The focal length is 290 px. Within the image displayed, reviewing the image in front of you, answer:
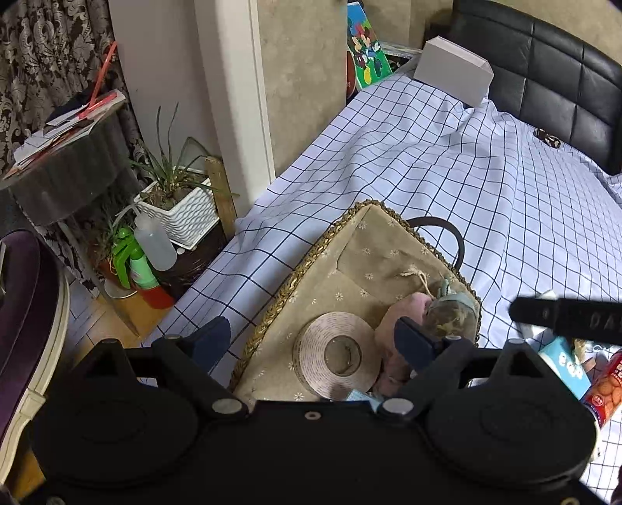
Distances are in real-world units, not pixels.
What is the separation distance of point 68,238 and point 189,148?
35.9 cm

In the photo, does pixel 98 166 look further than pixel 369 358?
Yes

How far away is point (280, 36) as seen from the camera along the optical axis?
387 millimetres

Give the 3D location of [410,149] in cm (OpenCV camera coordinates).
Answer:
(19.5, -20.7, 53.4)

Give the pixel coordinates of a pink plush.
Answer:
(404, 311)

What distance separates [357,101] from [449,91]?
252 millimetres

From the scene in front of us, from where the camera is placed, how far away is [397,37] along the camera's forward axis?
89.9 cm

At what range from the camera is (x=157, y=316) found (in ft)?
2.497

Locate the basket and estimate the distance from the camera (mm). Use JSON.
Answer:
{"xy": [272, 315], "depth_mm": 184}

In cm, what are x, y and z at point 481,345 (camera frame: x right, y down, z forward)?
(22.1, 12.1, 32.2)

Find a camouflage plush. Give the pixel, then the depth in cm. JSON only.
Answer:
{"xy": [453, 315], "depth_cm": 23.5}

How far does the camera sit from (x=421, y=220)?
26.9 centimetres

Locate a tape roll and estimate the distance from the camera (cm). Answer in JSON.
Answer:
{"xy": [331, 356], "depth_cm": 26.3}

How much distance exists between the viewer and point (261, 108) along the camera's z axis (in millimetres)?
421

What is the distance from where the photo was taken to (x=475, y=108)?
59.6 cm

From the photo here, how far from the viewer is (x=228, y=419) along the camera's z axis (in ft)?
0.177

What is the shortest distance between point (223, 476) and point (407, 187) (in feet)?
1.534

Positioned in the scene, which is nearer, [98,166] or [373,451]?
[373,451]

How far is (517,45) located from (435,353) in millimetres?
1305

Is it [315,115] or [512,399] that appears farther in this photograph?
[315,115]

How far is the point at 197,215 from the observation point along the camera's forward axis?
541 mm
